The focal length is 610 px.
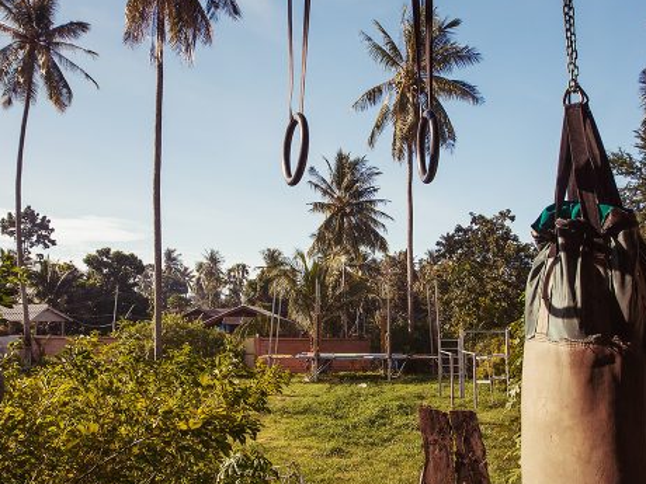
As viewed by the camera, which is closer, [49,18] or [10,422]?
[10,422]

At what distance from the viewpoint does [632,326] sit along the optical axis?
2.10 metres

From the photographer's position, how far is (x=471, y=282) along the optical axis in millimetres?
26119

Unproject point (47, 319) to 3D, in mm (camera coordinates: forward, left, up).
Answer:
(32512, 15012, -4226)

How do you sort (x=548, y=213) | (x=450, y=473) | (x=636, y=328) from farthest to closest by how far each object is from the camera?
1. (x=450, y=473)
2. (x=548, y=213)
3. (x=636, y=328)

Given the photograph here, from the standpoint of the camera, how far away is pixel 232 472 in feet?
14.2

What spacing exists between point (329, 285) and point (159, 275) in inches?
474

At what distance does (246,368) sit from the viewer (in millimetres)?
3525

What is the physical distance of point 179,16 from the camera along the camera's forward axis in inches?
736

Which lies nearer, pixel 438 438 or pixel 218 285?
pixel 438 438

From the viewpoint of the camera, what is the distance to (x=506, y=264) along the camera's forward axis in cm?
2611

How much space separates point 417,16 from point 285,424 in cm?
1304

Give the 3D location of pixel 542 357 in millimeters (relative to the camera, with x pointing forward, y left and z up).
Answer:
(2294, -834, -439)

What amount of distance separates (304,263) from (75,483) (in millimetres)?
24817

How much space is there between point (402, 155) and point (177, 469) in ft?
88.3

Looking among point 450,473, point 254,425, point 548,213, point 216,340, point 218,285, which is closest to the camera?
point 548,213

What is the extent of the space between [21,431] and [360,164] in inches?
1350

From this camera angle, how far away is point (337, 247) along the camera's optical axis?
3622cm

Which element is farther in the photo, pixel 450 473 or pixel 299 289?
pixel 299 289

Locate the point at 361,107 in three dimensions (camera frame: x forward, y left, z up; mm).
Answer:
(30253, -1898, 6625)

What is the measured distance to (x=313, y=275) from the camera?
26.3 metres

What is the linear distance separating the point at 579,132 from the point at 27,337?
2202cm

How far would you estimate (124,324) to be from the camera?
4.81 meters
